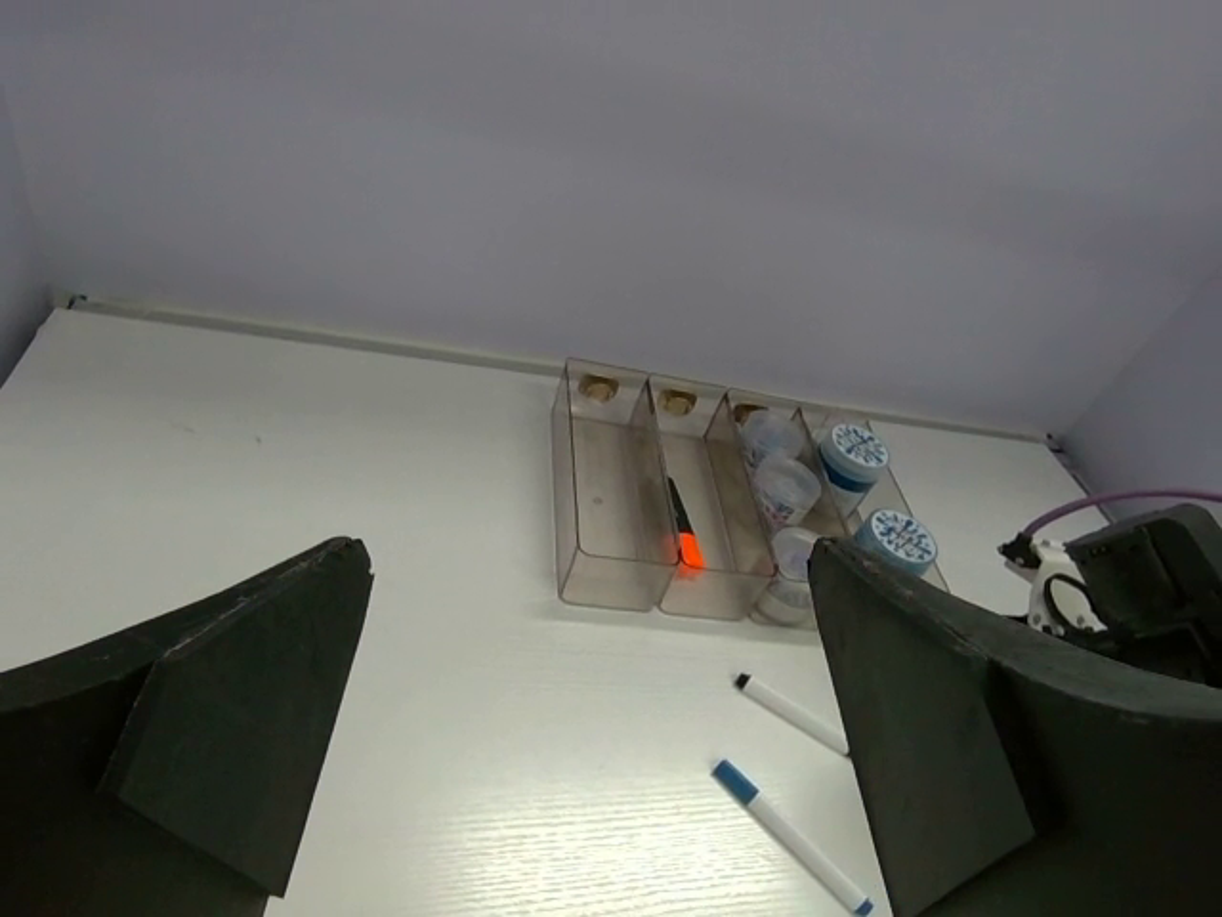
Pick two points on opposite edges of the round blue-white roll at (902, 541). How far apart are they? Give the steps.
Actual size: about 6.3 cm
Opposite edges: (866, 520), (935, 560)
Size in the image = sqrt((935 - 866)^2 + (560 - 520)^2) = 80 px
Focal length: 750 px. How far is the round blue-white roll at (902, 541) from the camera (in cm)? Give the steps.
Distance = focal length * actual size / size in the image = 750 * 6.3 / 80 = 59.1 cm
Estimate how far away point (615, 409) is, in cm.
72.7
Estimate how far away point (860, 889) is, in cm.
46.7
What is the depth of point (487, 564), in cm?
56.8
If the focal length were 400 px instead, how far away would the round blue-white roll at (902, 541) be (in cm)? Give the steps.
Distance = focal length * actual size / size in the image = 400 * 6.3 / 80 = 31.5 cm
